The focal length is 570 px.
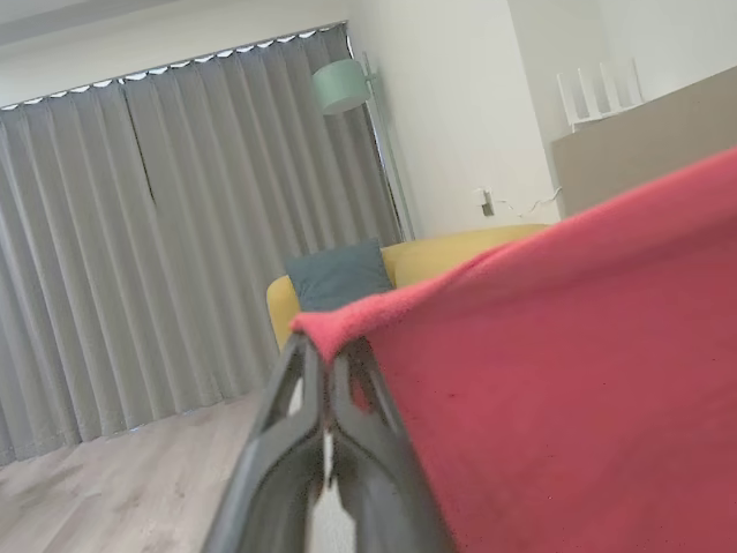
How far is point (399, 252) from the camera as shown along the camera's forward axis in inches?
103.14

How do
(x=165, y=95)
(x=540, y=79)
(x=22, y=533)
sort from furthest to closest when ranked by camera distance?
(x=165, y=95) → (x=22, y=533) → (x=540, y=79)

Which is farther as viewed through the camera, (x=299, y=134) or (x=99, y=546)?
(x=299, y=134)

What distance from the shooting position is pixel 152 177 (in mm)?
3345

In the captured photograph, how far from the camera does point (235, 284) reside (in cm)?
344.7

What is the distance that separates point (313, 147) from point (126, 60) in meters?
1.228

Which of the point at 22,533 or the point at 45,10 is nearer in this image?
the point at 22,533

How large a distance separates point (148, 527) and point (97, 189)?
85.78 inches

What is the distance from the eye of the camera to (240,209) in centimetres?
345.2

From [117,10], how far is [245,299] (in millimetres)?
1839

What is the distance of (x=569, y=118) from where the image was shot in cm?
167.2

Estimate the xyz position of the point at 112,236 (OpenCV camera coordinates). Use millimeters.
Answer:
(-1541, -245, 3296)

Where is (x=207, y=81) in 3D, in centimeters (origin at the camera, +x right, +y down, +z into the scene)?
(-98.9, -119.5, 341.8)

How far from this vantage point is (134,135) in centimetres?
332.5

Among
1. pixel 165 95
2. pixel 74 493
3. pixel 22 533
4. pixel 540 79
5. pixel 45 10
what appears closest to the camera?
pixel 540 79

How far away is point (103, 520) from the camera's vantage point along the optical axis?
1.997 metres

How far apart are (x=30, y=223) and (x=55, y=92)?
0.791 meters

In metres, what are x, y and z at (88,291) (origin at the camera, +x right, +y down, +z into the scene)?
(-1.685, 0.089, 3.270)

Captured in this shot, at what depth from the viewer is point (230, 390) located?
343.5 cm

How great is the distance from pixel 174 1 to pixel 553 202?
265.4cm

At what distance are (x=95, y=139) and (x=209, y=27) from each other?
96.7cm

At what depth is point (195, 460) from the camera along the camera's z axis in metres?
2.421

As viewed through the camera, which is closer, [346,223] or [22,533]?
[22,533]
